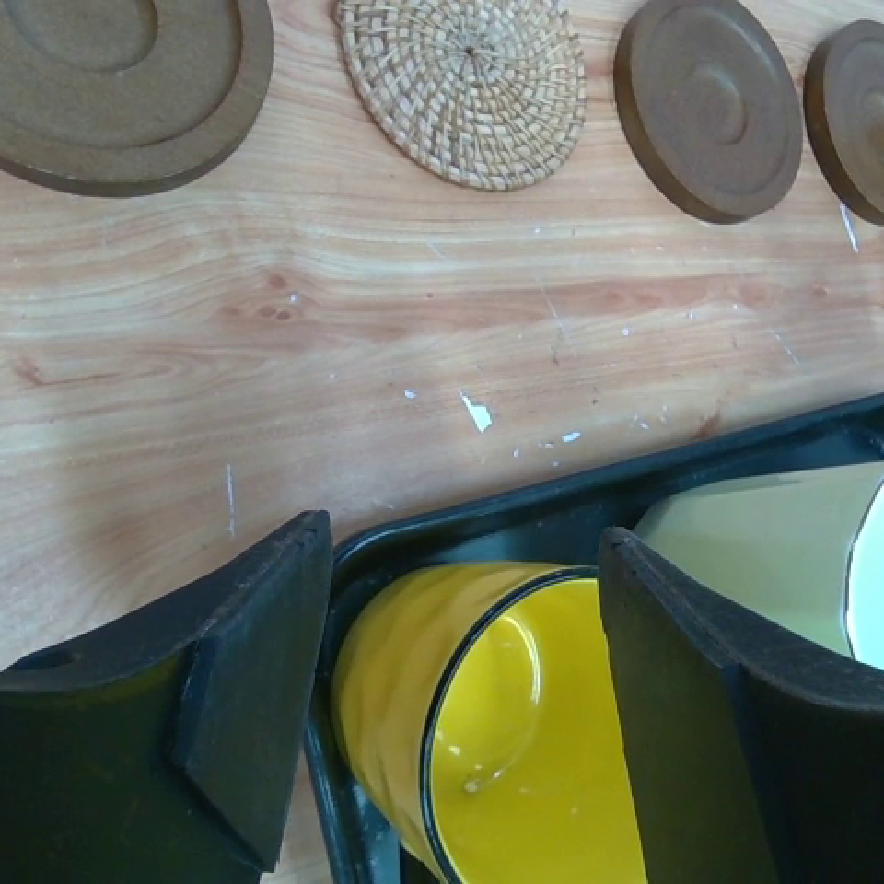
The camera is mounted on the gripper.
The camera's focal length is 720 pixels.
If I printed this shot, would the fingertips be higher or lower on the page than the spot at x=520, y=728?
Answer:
Higher.
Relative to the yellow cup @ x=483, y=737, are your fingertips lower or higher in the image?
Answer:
Higher.
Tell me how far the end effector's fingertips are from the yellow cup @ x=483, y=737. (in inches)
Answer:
4.9 inches.
